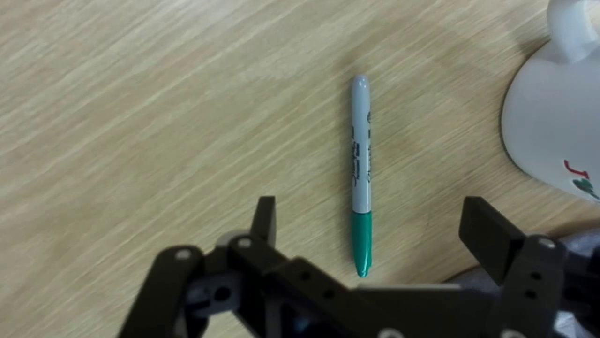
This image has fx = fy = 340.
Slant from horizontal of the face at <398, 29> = 0 deg
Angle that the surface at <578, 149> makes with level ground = 87 deg
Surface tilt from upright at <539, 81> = 2 deg
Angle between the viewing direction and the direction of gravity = 19 deg
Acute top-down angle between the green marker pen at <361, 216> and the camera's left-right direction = 87 deg
